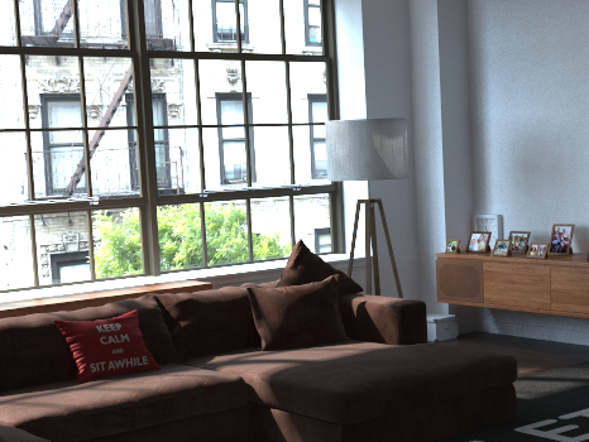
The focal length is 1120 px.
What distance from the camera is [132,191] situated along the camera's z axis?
7.27 m

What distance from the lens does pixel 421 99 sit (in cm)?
815

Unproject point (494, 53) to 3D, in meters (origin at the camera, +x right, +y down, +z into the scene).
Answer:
(1.43, -1.19, 7.94)

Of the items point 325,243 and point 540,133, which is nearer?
point 540,133

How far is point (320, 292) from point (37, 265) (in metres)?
1.87

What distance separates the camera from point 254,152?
783cm

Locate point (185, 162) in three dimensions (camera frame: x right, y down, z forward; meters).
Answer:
(-0.71, -0.38, 7.50)

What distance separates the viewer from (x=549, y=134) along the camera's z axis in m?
7.58

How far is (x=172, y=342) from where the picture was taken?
5870mm

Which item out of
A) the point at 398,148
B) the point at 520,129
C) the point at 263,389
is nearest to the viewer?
the point at 263,389

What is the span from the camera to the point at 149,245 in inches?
289

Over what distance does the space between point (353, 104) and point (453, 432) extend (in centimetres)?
339

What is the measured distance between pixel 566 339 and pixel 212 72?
3011 mm

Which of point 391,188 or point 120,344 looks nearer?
point 120,344

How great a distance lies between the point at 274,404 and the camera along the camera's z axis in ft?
17.2

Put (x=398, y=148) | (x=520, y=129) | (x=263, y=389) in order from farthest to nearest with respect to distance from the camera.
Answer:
(x=520, y=129) > (x=398, y=148) > (x=263, y=389)

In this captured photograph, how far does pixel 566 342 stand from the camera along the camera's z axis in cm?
757

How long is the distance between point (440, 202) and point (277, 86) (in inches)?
56.2

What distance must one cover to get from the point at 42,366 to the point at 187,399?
755mm

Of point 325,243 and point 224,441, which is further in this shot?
point 325,243

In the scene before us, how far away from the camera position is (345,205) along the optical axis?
8.23 metres

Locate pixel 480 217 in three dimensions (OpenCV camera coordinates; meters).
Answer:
(1.36, -0.02, 8.11)

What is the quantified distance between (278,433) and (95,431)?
86 centimetres
